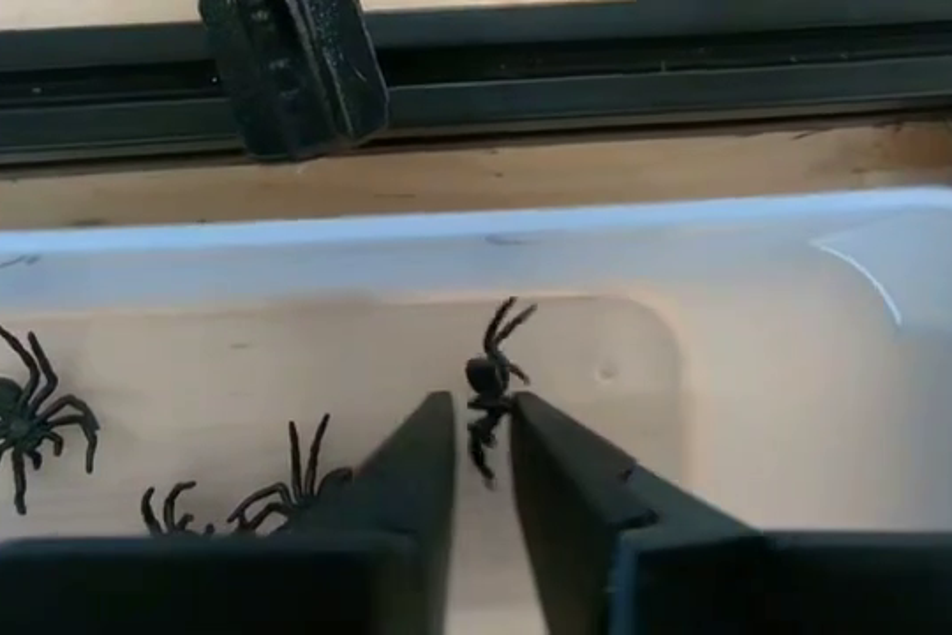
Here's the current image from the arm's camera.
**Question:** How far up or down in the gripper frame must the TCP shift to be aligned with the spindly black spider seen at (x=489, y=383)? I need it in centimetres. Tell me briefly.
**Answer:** 0.3 cm up relative to the gripper axis.

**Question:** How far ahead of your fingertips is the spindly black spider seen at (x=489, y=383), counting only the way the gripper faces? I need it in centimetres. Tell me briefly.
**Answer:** Around 0.6 cm to go.

